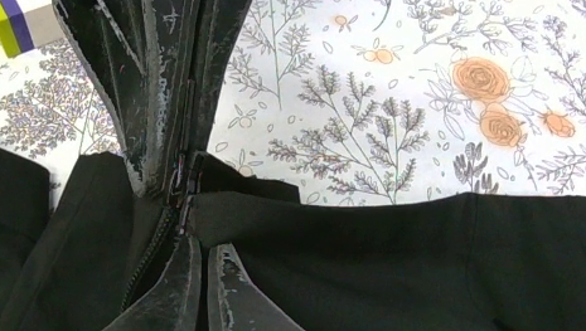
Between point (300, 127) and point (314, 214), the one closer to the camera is point (314, 214).
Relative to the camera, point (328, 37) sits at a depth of 15.4 inches.
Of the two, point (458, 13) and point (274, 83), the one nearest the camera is point (274, 83).
